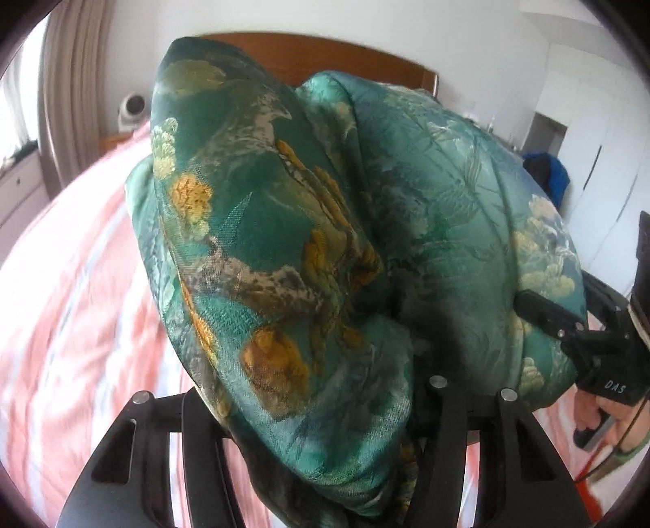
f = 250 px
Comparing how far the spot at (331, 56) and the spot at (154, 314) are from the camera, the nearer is the spot at (154, 314).
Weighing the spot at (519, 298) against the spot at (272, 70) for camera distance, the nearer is the spot at (519, 298).
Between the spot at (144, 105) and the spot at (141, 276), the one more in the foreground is the spot at (141, 276).
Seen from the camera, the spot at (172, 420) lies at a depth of 63mm.
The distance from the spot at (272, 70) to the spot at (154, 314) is 1588mm.
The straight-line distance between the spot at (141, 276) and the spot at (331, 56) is 1638mm.
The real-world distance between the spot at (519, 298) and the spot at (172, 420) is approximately 178mm.
